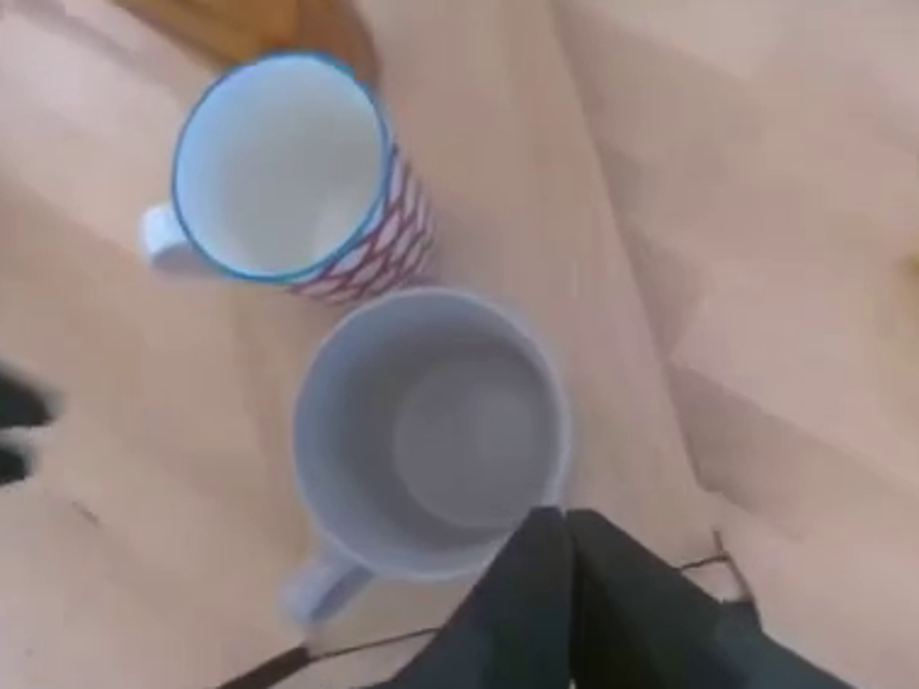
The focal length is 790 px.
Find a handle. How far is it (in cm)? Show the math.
Location: (163, 238)
Endpoints: (148, 213), (183, 273)
Size in the image = √((183 − 148)² + (273 − 213)²) = 69 px
Actual size ≈ 2.6 cm
Depth = focal length × actual size / size in the image = 790 × 2.6 / 69 = 29.8 cm
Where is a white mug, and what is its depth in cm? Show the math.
Location: (299, 209)
Endpoints: (276, 286), (320, 55)
Size in the image = √((320 − 276)² + (286 − 55)²) = 235 px
Actual size ≈ 8.2 cm
Depth = focal length × actual size / size in the image = 790 × 8.2 / 235 = 27.6 cm
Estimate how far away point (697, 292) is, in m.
0.40
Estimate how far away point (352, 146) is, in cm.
28.3
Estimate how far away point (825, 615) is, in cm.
37.2
